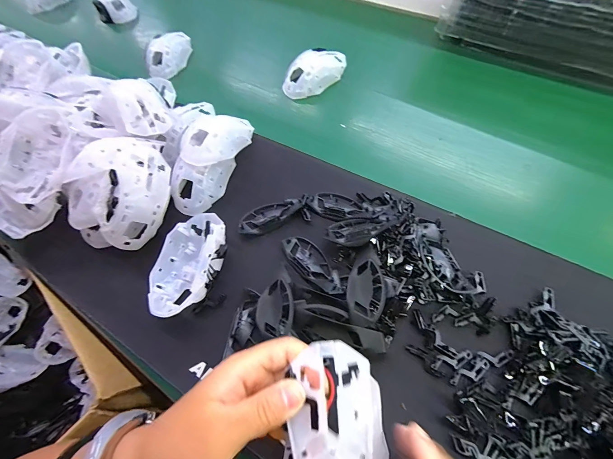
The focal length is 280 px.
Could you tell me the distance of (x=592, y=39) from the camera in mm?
411

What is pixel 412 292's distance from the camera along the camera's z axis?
0.930ft

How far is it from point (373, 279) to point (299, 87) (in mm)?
335

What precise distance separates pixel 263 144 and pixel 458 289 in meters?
0.316

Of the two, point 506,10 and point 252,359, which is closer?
point 252,359

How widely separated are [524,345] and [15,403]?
71.9 centimetres

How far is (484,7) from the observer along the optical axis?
17.50 inches

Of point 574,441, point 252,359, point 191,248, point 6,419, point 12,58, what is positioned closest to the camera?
point 252,359

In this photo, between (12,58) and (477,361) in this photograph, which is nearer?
(477,361)

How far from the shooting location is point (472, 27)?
1.534 feet

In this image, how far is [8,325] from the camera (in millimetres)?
483

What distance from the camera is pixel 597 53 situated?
42.0 cm

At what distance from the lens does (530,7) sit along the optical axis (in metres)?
0.417

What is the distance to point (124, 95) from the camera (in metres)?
0.346

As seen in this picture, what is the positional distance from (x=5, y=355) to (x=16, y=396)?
0.230ft

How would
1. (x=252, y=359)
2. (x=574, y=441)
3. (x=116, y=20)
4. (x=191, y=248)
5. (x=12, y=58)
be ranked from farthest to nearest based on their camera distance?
(x=116, y=20) → (x=12, y=58) → (x=191, y=248) → (x=574, y=441) → (x=252, y=359)

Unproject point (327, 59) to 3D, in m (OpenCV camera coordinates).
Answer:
(0.033, -0.268, 0.449)

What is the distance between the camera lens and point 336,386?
0.180 m

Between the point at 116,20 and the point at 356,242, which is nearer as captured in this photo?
the point at 356,242

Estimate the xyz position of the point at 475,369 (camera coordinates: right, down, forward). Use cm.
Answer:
(14.9, 12.3, 25.1)

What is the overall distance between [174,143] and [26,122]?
6.09 inches

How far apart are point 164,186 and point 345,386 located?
0.290 m

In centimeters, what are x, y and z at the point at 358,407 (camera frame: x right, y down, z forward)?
(3.2, 11.3, 18.0)
